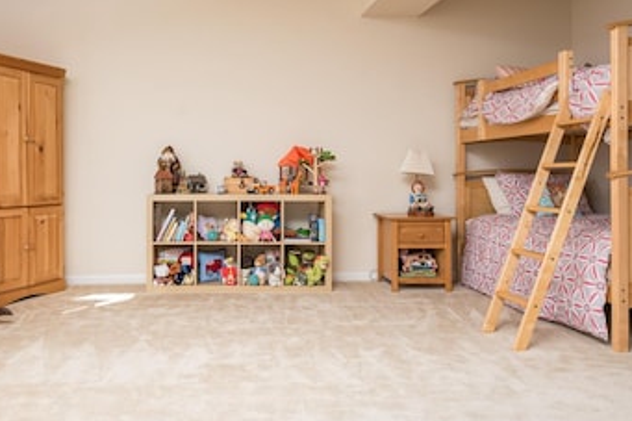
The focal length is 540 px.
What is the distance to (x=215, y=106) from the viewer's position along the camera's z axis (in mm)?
4393

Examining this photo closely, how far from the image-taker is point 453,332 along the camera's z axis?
10.7 ft

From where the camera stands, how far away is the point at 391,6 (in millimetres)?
4321

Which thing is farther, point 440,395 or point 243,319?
point 243,319

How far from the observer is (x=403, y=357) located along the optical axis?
111 inches

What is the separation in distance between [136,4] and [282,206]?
2.07m

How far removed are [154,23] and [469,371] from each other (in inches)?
135

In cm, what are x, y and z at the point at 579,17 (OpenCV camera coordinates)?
(219, -166, 492)

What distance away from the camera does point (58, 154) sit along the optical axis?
3922 mm

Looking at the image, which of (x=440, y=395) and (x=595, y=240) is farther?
(x=595, y=240)

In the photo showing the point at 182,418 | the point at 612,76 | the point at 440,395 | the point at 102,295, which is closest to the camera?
the point at 182,418

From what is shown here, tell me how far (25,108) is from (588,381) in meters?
3.66

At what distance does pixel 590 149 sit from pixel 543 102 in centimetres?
57

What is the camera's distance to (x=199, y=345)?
9.31 ft

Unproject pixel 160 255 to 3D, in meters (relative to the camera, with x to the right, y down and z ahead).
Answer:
(-1.25, 0.35, 4.18)

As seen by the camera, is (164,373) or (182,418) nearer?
(182,418)

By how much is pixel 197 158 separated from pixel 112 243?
100 centimetres

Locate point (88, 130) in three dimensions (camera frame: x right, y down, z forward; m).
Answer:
(-1.89, -0.66, 4.19)

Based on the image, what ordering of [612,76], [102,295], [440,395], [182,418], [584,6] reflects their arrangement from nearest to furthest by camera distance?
1. [182,418]
2. [440,395]
3. [612,76]
4. [102,295]
5. [584,6]

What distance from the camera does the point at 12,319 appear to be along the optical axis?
10.3 feet

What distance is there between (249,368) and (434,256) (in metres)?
2.38

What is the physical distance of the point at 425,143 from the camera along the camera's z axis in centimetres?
475

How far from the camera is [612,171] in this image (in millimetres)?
2996
